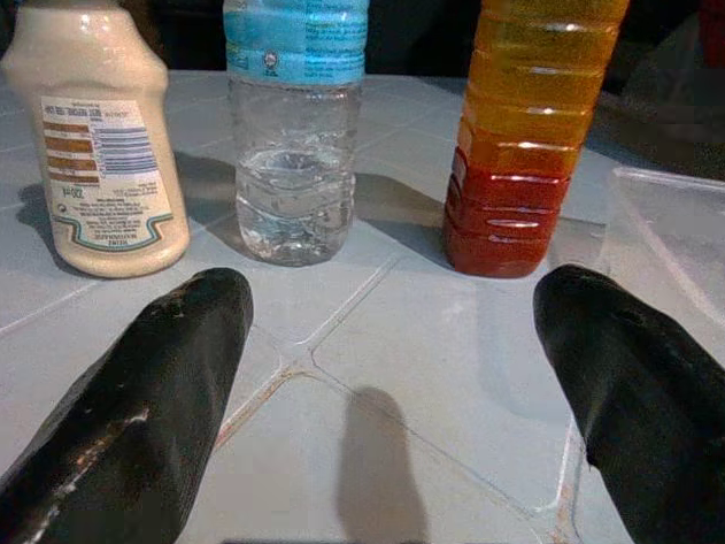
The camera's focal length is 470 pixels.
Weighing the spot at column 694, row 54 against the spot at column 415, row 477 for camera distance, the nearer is the spot at column 415, row 477.
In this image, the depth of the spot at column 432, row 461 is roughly 5.9 inches.
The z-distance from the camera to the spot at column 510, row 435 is 6.4 inches.
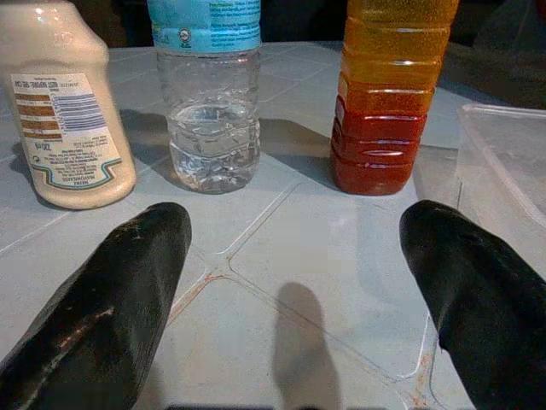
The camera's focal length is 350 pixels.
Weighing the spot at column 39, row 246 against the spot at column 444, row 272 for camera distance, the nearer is the spot at column 444, row 272.
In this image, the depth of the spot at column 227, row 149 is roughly 8.7 inches.
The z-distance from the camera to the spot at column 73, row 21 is 6.8 inches.
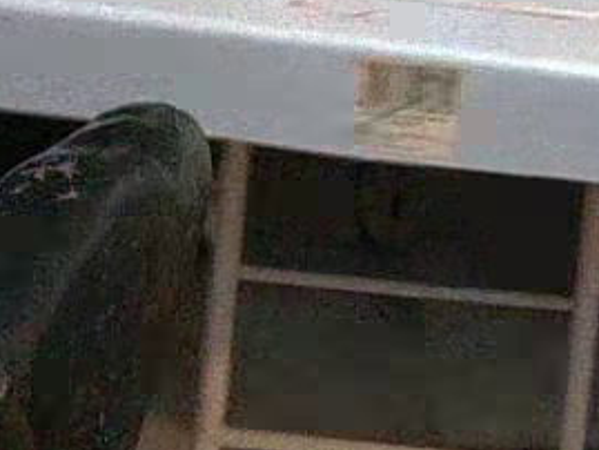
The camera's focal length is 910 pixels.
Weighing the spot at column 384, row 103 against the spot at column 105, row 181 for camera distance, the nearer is the spot at column 105, row 181.
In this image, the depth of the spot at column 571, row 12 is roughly 11.0 inches.
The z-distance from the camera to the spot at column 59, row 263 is 2.8 inches.
